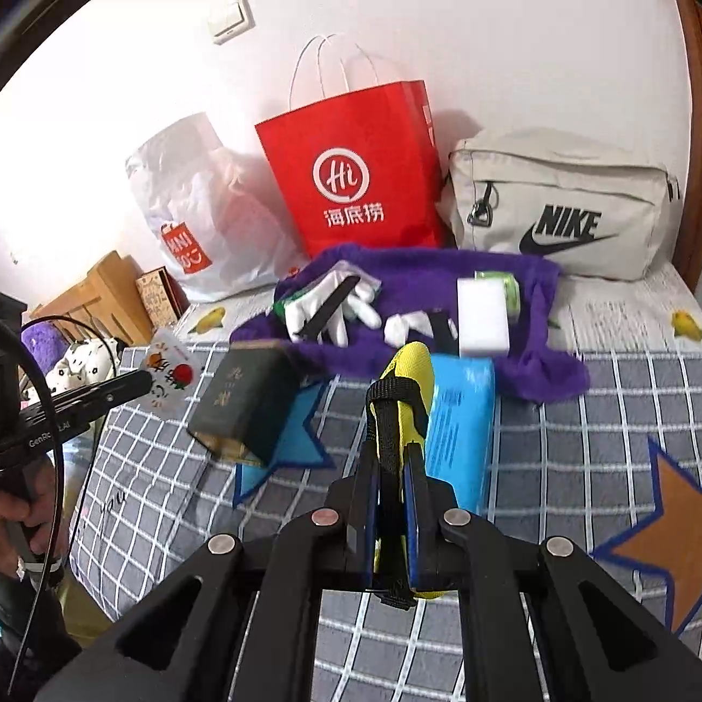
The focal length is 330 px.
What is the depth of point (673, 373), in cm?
25.4
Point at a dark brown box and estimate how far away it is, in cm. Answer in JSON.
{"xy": [241, 415], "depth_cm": 28.2}
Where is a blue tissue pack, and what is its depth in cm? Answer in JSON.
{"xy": [463, 405], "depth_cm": 24.3}
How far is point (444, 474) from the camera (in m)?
0.209
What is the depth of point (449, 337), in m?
0.369
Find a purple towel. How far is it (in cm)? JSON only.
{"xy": [417, 278], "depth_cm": 45.5}
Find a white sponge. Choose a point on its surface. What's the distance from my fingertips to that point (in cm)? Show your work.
Where the fingertips would meet: pixel (393, 458), depth ≈ 12.9 cm
White sponge: pixel (484, 325), depth ≈ 31.5 cm
Forward = object depth − fingertip depth = 31.5 − 12.9 = 18.6 cm
Right of the fingertips ≈ 9.0 cm
Down from the fingertips ≈ -7.7 cm
Straight-line distance = √(forward² + right² + down²) = √(18.6² + 9.0² + (-7.7)²) = 22.1 cm
